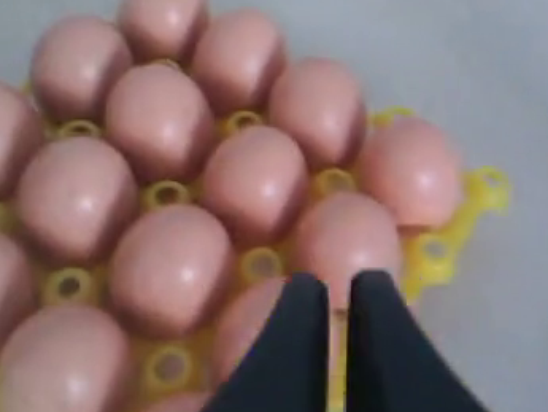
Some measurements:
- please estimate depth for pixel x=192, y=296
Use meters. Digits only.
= 0.281
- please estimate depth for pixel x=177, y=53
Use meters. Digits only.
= 0.350
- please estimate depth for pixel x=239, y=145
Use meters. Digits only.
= 0.316
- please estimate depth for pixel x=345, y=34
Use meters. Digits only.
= 0.449
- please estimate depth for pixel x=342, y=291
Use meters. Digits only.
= 0.109
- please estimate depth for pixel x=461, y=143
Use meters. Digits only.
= 0.407
